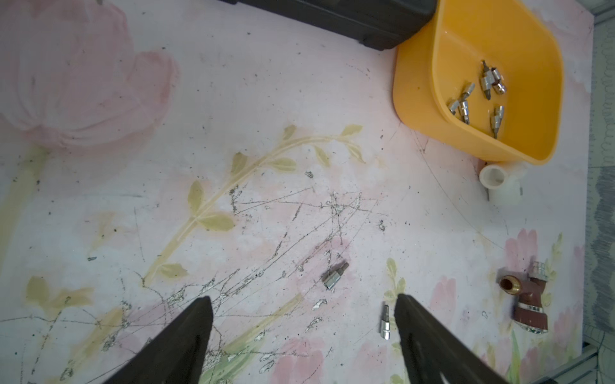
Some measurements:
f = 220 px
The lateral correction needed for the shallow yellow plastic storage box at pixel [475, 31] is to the right.
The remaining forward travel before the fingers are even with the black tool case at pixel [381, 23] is 18.7 cm.
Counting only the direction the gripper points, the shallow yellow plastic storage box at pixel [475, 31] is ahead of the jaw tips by 27.9 cm.
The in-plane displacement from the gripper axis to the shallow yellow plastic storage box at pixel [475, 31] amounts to 22.8 cm right and 13.2 cm up.
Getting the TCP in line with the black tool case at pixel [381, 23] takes 7.4 cm right and 12.6 cm up.
